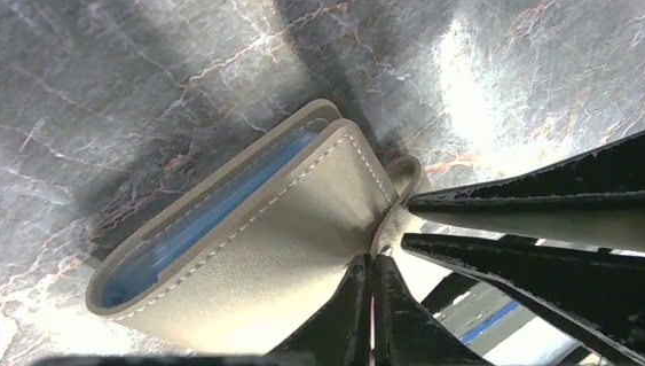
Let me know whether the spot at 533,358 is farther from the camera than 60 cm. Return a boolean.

false

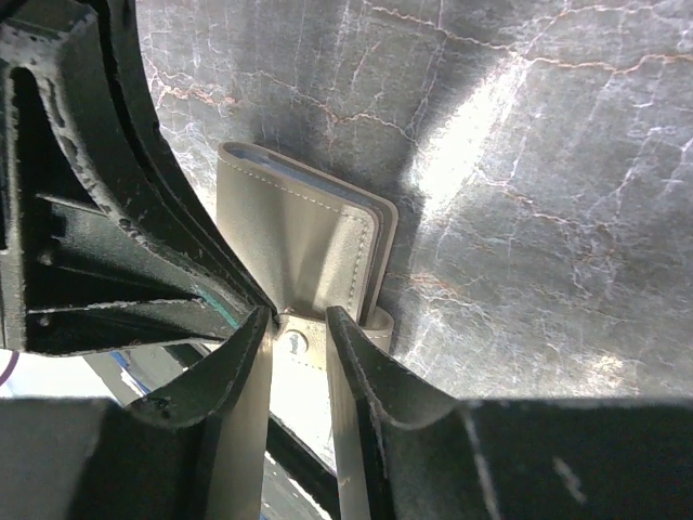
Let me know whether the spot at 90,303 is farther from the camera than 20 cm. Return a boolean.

false

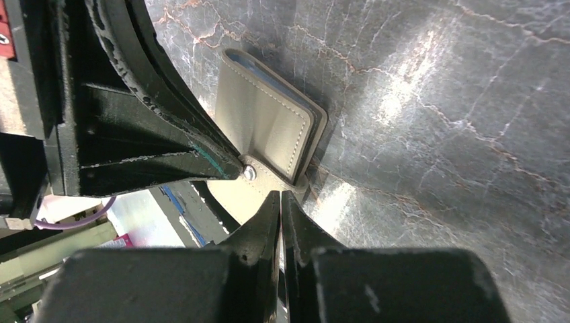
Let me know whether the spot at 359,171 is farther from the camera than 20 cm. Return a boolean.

false

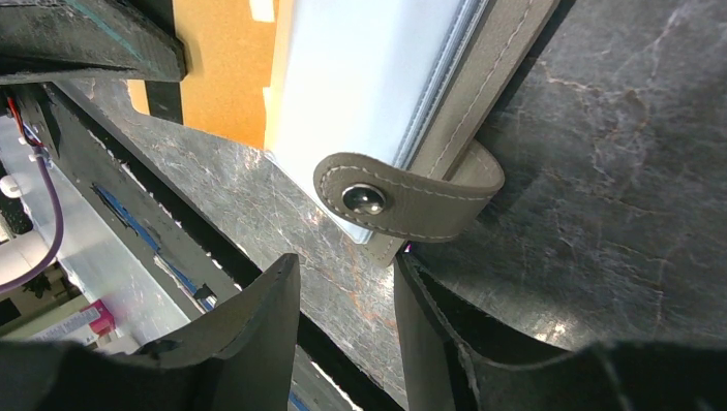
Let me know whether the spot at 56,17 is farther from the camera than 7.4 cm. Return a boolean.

true

